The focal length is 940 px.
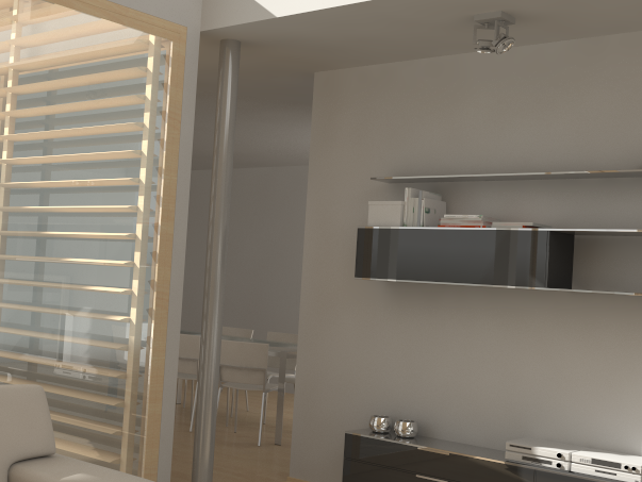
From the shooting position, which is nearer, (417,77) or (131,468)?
(131,468)

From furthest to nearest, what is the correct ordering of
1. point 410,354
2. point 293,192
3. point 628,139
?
point 293,192 > point 410,354 > point 628,139

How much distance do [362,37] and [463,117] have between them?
29.8 inches

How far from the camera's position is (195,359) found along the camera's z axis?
7.93 m

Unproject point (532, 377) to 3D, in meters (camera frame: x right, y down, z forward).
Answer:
(1.14, 0.73, 5.13)

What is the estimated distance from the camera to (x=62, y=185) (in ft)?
15.2

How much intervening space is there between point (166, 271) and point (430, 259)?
146 cm

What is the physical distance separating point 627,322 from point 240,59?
2827 millimetres

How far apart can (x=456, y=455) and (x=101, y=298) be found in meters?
2.05

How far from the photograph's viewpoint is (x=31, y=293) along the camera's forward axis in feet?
14.8

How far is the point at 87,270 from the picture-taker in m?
4.78

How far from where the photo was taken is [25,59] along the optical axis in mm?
4462

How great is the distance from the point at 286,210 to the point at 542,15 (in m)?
6.82

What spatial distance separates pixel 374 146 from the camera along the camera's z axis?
5.90 meters

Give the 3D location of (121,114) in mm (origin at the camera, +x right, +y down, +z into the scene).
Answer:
(-1048, -667, 4932)

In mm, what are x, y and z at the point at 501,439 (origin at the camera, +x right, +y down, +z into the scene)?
(990, 1091, 5218)

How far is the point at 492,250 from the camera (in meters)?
5.01

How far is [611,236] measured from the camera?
16.2 ft

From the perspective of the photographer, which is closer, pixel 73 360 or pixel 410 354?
pixel 73 360

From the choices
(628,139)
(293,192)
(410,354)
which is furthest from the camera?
(293,192)

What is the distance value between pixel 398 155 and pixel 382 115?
293mm

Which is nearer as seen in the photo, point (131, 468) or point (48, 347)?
point (48, 347)

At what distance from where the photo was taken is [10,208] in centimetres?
441
